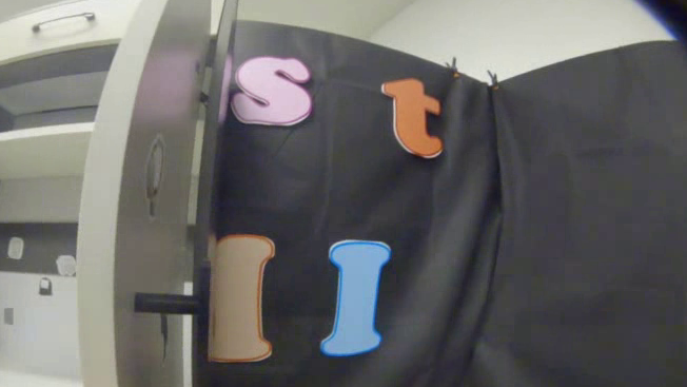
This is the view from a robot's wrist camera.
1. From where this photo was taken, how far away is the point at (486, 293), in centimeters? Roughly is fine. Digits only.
83
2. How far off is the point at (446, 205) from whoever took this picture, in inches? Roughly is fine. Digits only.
34
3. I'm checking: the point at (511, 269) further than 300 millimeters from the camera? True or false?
true
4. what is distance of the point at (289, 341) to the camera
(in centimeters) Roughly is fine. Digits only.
68
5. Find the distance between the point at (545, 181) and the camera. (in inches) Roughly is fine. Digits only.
31
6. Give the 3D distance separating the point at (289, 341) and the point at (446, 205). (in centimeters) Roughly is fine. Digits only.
55
